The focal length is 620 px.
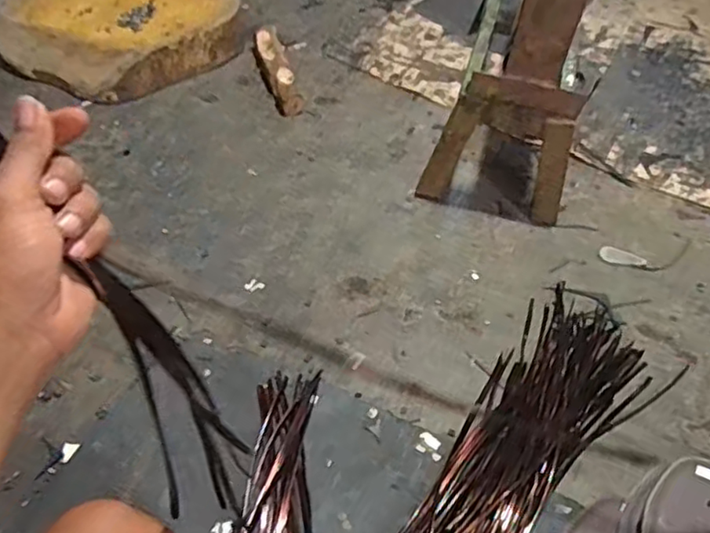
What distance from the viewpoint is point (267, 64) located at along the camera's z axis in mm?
1313

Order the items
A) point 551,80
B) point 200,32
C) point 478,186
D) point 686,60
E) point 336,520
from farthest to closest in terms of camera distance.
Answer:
point 686,60 > point 200,32 > point 478,186 > point 551,80 > point 336,520

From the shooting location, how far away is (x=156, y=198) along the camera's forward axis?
43.25 inches

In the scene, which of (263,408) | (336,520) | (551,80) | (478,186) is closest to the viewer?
(336,520)

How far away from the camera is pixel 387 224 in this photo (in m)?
1.078

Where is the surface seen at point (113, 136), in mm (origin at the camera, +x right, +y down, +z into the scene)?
(-457, -241, 1204)

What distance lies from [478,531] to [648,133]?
0.936 meters

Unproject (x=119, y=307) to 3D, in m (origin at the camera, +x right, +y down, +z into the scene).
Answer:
(-0.146, 0.026, 0.385)

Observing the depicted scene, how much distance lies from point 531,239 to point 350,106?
1.555ft

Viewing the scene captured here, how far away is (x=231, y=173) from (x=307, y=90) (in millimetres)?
293

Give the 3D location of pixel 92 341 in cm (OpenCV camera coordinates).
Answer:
(-36.4, 10.5, 85.3)

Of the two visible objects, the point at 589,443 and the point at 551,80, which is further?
the point at 551,80

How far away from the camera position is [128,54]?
1.274 m

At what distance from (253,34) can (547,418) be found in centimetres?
101.9

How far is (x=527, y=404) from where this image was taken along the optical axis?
82.6cm

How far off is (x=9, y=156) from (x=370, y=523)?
55.9 centimetres

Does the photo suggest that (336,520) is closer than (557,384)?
Yes

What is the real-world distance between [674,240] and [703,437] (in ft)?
1.269

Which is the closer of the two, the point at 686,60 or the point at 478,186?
the point at 478,186

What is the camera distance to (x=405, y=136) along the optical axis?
1.259 meters

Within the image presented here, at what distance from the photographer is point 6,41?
1321mm

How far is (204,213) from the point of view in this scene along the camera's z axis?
42.48 inches

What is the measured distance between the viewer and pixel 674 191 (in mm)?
1176
